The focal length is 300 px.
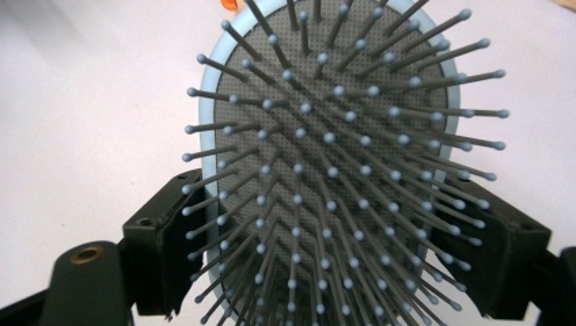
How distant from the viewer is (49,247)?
22.0 cm

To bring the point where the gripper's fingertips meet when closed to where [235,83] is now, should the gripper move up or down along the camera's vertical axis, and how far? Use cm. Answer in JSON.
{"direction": "up", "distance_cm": 2.7}

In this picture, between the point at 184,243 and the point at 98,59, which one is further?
the point at 98,59

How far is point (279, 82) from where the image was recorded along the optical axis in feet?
0.24

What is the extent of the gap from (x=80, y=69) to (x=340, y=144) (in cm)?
31.3

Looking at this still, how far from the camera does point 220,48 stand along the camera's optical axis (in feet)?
0.26

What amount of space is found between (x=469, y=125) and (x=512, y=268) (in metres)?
0.19

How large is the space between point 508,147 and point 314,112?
0.21 meters

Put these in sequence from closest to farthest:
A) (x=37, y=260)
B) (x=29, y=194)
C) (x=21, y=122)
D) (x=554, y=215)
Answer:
(x=554, y=215) → (x=37, y=260) → (x=29, y=194) → (x=21, y=122)

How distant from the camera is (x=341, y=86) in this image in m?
0.07

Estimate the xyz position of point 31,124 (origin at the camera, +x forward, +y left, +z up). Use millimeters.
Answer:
(265, 231, 35)

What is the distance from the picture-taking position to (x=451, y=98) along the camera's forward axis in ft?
0.25

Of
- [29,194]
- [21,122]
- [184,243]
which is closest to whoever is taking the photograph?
[184,243]

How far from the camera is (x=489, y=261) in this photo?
0.225ft

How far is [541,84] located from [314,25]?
25.2 cm

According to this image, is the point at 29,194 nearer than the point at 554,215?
No

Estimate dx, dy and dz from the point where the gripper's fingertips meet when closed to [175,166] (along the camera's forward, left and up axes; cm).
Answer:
(12.2, 9.8, 0.4)

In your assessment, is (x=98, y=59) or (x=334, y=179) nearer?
(x=334, y=179)

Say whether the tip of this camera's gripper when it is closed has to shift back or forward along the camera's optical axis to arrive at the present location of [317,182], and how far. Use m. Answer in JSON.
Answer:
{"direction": "back", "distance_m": 0.037}

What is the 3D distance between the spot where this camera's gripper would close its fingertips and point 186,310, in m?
0.14

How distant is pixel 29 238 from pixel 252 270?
0.24 metres

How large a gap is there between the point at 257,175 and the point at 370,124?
0.103 ft

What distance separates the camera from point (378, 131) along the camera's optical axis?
0.232 feet

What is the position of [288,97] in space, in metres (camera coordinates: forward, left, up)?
(0.074, 0.000, 0.016)

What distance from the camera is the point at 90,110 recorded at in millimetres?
265

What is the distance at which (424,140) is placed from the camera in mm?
71

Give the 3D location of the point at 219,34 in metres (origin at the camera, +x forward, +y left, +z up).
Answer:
(0.285, 0.066, 0.124)
